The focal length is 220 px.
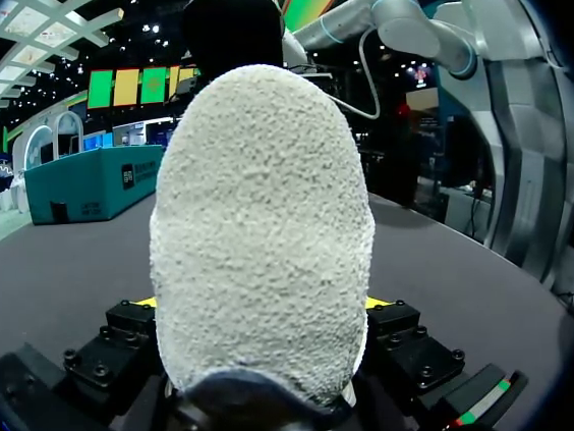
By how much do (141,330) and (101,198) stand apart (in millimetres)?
384

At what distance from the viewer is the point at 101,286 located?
0.460ft

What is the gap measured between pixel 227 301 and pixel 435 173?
7.959ft

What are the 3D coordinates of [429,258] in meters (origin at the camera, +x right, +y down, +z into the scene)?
(0.175, 0.051, 0.216)

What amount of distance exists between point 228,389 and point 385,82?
3.53 meters

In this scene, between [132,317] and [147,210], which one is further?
[147,210]

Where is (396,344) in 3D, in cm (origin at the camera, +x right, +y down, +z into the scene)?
(3.8, 4.4, 5.7)

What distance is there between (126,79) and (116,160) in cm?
536.4

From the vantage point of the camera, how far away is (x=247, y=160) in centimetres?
5.3

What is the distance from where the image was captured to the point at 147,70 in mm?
3317

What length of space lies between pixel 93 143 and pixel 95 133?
0.23 m

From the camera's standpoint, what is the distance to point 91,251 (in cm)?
19.8

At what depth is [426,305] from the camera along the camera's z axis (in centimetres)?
14.2

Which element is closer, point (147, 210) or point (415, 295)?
point (415, 295)

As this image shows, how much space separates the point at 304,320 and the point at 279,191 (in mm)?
34

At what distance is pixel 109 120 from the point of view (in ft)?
11.10

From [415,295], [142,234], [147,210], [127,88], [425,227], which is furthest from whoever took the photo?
[127,88]

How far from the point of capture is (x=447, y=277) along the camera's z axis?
175mm

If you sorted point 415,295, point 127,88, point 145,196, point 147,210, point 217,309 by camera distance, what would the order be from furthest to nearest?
point 127,88 → point 145,196 → point 147,210 → point 415,295 → point 217,309

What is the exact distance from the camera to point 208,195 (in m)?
0.05

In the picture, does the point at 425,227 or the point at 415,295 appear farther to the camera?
the point at 425,227

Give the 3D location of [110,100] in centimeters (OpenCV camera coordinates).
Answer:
(-408.7, -274.5, 322.4)

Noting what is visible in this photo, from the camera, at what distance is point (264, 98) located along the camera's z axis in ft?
0.18
